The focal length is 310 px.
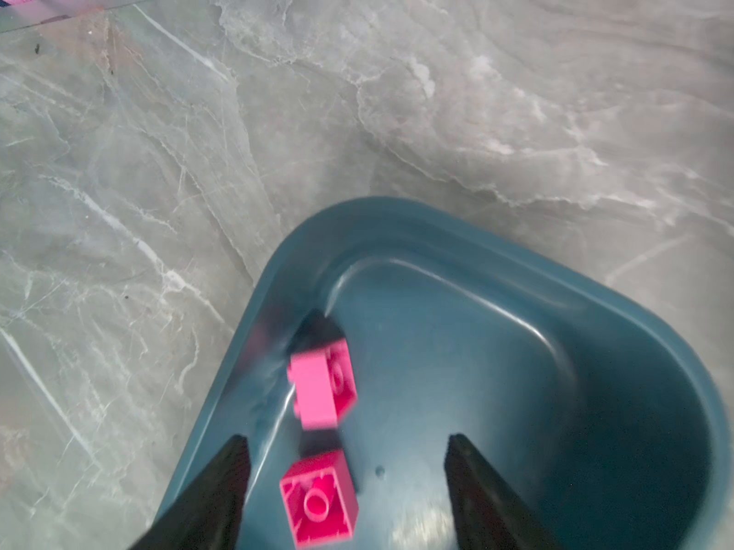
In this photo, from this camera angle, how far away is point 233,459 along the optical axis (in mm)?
72

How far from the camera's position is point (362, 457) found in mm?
173

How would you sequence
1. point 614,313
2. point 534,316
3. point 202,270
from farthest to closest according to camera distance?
point 202,270, point 534,316, point 614,313

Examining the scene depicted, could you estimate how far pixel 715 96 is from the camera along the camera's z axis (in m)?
0.157

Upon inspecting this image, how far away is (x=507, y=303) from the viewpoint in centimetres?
15.7

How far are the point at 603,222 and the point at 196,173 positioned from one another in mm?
240

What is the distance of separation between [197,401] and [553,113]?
0.860ft

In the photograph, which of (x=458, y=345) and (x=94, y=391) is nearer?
(x=458, y=345)

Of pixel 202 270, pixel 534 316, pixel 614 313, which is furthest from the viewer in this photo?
pixel 202 270

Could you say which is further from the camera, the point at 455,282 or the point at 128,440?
the point at 128,440

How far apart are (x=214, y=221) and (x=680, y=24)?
0.270 meters

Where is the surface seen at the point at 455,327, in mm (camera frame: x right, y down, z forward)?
(47, 26, 166)

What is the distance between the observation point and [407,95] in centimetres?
18.1

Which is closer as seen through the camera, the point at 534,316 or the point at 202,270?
the point at 534,316

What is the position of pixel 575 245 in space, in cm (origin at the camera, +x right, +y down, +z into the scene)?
(10.8, -1.4, 16.4)

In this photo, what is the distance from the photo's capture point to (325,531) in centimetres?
15.3

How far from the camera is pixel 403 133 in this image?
181mm

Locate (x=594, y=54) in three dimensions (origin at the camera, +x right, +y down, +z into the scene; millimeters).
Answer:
(118, -107, 166)

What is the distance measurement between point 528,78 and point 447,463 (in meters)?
0.182

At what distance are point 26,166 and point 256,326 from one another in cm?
25.8

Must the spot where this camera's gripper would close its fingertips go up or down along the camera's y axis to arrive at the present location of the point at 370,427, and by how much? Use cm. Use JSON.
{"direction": "down", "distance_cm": 2.8}

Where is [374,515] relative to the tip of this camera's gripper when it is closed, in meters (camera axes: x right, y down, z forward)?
(0.009, 0.074, 0.077)

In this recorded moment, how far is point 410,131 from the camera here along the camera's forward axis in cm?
18.0

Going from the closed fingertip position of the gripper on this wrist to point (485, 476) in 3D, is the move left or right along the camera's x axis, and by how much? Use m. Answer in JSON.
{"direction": "right", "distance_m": 0.034}

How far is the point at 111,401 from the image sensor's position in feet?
0.667

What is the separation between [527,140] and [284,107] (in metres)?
0.144

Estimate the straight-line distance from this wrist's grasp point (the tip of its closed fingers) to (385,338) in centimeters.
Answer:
8.2
